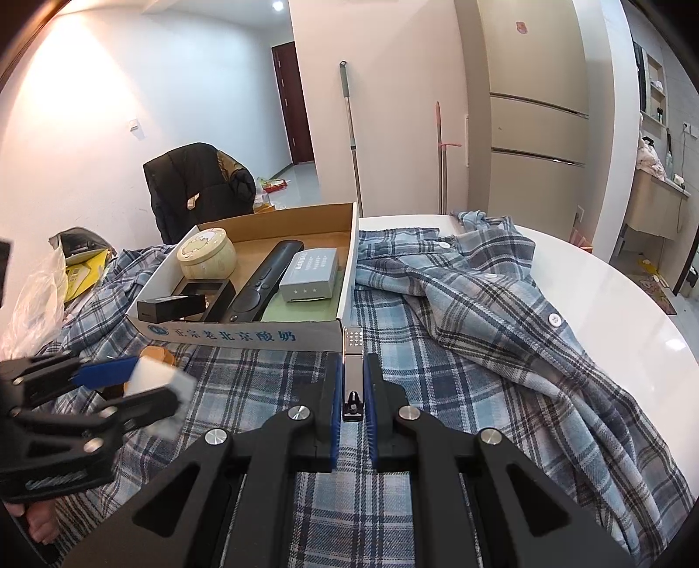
1. What is the depth value of the spot at pixel (283, 68), in millimetres? Answer in JSON.
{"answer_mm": 3023}
2. How much distance separates the camera from the spot at pixel (198, 137), in millimetres? Answer in JSON.
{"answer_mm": 1947}
3. Can you tell how far the spot at pixel (306, 214) is from the camera, in millimetres? Answer in JSON.
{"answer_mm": 325}
4. Quick one: depth of the spot at pixel (428, 127), in millimetres? Answer in JSON.
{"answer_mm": 1286}
5. Report the point-to-point distance between the spot at pixel (428, 127) and the spot at pixel (283, 68). Measure in millimetres. Answer in JSON.
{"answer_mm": 3411}
6. Please report the distance between the lens and the spot at pixel (185, 159). Measure in millimetres. Answer in JSON.
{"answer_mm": 1136}
7. Identify whichever of the spot at pixel (252, 238) and the spot at pixel (274, 341) lies farther from the camera. Answer in JSON.
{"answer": "spot at pixel (252, 238)"}
